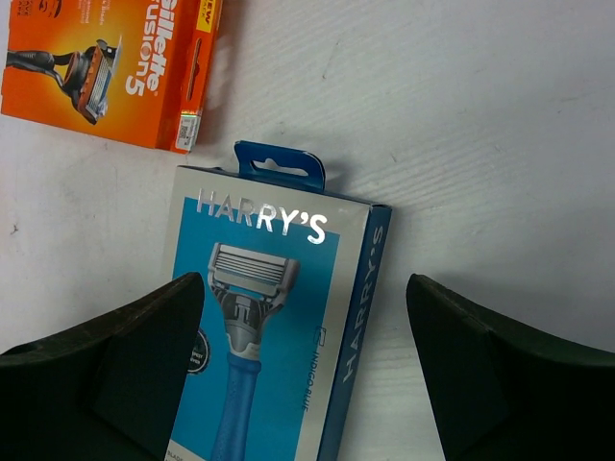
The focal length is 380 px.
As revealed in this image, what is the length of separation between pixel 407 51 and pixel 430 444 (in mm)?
189

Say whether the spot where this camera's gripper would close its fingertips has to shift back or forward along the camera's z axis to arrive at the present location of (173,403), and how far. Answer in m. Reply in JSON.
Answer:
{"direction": "back", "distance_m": 0.032}

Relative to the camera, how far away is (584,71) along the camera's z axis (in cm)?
15.0

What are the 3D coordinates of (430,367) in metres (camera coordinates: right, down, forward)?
(0.040, 0.044, 0.120)

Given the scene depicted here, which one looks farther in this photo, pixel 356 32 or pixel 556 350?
pixel 356 32

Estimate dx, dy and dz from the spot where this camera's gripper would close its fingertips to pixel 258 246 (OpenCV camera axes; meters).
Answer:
(-0.019, -0.011, 0.029)

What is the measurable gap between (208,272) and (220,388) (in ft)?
0.194

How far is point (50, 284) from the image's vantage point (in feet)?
1.018

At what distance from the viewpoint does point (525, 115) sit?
15.9 centimetres

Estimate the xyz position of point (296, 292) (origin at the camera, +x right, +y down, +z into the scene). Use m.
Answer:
(-0.004, 0.028, 0.170)

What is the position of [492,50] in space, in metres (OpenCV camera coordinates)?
(0.082, -0.079, 0.164)

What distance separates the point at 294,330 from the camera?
17.0 cm

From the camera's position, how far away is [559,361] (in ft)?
0.198

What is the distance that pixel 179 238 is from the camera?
0.201 meters

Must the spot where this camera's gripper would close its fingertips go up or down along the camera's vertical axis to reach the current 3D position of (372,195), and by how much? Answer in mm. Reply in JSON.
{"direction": "up", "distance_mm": 36}

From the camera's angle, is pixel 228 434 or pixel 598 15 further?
pixel 228 434

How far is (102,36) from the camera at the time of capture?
0.784 ft

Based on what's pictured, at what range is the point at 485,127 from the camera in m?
0.166

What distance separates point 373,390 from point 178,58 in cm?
21.2

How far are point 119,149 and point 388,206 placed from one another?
0.199 metres

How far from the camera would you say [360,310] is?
17.3 centimetres

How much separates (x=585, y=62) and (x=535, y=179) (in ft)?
0.160

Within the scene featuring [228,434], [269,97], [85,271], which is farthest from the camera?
[85,271]

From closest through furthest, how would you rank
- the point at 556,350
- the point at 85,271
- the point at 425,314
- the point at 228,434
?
the point at 556,350 → the point at 425,314 → the point at 228,434 → the point at 85,271

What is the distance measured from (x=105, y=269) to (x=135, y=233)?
4.3cm

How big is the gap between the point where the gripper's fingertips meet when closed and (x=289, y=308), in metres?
0.029
